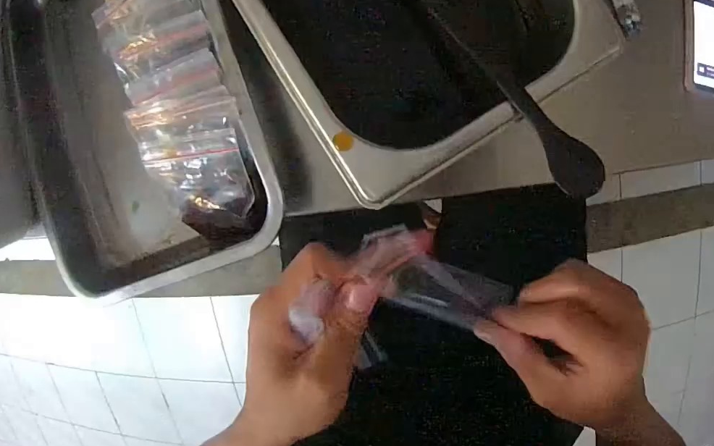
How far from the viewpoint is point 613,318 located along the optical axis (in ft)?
0.66

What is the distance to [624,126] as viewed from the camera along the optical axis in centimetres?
28.5

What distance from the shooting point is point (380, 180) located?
211 mm

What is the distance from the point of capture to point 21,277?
1.48m

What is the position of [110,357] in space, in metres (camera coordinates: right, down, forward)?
(-0.893, 0.510, 1.396)

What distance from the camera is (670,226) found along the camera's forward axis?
107.1cm

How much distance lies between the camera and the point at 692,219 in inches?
42.28

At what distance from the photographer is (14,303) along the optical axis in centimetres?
134.4

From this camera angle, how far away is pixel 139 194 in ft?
1.07

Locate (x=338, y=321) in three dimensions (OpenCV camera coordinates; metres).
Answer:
(-0.010, 0.052, 0.232)

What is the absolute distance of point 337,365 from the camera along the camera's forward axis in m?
0.23
